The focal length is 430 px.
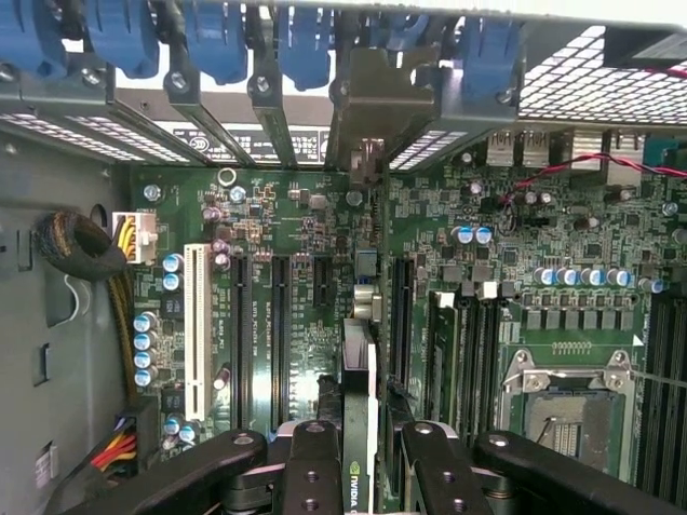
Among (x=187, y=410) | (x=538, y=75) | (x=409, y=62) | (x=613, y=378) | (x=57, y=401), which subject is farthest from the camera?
(x=613, y=378)

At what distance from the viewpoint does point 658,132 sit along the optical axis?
0.193 metres

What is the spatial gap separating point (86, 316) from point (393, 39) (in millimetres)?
168

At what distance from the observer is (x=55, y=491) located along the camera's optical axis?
0.523 feet

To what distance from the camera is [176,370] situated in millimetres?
215

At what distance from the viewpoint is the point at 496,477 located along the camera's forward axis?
91mm

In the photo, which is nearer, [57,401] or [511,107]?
[511,107]

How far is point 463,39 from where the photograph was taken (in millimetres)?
96

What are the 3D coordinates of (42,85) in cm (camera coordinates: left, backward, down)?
(7.1, -10.0, -4.1)

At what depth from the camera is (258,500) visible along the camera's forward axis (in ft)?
0.297

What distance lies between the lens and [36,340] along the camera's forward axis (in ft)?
0.495

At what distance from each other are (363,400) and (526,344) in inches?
5.14

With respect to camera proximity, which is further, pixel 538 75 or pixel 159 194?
pixel 159 194

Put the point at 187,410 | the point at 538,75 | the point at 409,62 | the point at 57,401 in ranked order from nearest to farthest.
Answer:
the point at 409,62 → the point at 538,75 → the point at 57,401 → the point at 187,410

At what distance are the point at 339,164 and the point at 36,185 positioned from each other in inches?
4.74

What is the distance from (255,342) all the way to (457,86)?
158 millimetres

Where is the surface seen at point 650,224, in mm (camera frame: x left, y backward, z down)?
(-166, -228, -18)

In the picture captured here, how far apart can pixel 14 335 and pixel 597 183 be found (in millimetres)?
249

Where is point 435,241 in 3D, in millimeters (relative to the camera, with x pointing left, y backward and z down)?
(-48, -220, -8)

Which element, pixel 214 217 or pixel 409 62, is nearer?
pixel 409 62

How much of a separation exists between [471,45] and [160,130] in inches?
3.82

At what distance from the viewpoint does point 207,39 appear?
0.089 meters

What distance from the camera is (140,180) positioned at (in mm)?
208
